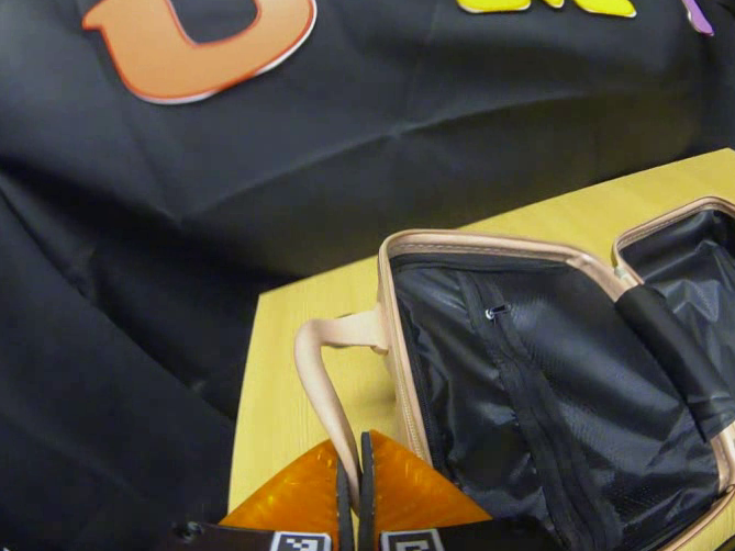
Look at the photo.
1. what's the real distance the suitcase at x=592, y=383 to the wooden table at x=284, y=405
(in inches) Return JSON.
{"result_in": 11.2}
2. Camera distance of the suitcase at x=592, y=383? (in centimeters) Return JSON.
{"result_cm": 20.1}
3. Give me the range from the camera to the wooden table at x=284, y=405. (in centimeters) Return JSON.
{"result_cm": 32.6}
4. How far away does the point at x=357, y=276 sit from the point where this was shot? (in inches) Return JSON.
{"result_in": 18.5}
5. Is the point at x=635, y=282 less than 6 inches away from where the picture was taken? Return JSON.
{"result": false}
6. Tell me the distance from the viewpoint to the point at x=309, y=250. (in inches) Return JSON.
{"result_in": 18.6}
